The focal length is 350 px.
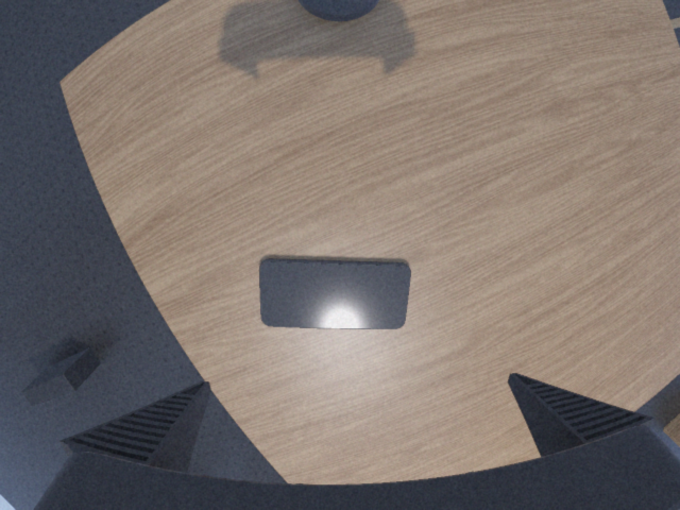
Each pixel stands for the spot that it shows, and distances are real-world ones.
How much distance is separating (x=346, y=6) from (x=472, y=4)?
0.463ft

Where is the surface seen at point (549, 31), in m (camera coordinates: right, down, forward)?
(0.244, -0.260, 0.292)

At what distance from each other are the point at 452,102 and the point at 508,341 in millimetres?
294

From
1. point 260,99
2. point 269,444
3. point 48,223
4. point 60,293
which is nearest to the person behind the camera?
point 260,99

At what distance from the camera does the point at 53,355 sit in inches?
50.12

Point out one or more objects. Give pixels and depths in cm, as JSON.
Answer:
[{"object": "phone", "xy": [334, 293], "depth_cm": 35.6}]

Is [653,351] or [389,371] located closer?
[389,371]

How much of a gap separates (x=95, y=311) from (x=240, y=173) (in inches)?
53.01

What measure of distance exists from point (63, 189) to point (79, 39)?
0.618 metres

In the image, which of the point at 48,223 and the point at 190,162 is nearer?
the point at 190,162

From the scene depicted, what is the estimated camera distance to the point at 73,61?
3.055 feet

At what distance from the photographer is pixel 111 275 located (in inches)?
46.40

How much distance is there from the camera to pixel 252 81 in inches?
11.87

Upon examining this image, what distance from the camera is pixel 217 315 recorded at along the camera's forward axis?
36.6cm

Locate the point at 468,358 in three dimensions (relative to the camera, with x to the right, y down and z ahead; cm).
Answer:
(15.9, 12.9, 39.8)

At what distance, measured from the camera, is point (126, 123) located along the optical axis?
30.3 centimetres

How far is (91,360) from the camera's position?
123.5cm

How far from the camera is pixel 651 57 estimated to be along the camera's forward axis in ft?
0.967
